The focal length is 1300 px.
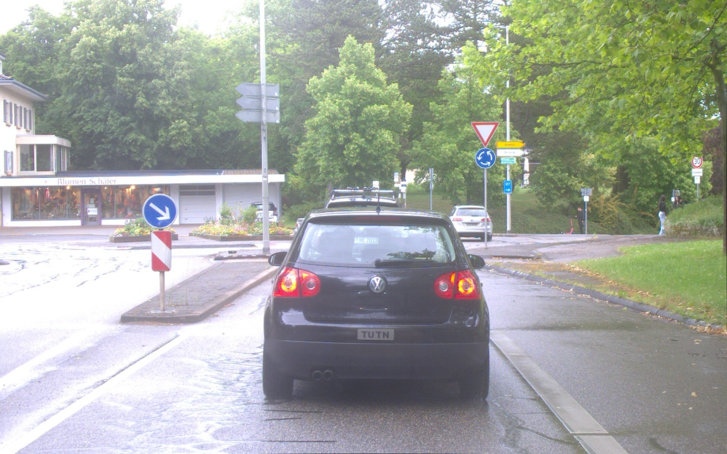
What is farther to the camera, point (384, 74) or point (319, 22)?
point (319, 22)

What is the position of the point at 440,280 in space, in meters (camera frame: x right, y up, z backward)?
(0.57, -0.41, -9.22)

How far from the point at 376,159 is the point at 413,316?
63.5 m

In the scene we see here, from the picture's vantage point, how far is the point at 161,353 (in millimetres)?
12845

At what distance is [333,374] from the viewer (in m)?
9.48

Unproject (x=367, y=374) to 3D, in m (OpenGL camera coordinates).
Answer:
(0.04, -1.07, -9.14)

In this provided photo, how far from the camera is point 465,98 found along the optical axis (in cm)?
7763

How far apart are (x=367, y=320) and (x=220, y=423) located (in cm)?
125

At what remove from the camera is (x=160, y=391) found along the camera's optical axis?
10305mm

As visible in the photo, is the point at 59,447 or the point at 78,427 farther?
the point at 78,427

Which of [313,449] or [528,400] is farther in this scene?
[528,400]

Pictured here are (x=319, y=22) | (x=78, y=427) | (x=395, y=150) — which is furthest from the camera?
(x=319, y=22)

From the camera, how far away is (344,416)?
9.33 metres

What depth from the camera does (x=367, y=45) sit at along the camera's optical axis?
73960 mm

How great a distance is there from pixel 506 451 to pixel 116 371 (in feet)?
15.3

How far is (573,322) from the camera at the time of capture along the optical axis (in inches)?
660

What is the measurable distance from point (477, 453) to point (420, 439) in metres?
0.55

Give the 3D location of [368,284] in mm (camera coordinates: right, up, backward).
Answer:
(55, -439, -9231)

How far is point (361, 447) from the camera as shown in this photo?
8412 mm

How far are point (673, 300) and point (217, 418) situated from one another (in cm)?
1157

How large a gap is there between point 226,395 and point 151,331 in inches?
190

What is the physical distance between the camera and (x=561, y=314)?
18.0 m

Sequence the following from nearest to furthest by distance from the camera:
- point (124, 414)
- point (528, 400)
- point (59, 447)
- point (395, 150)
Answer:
point (59, 447)
point (124, 414)
point (528, 400)
point (395, 150)
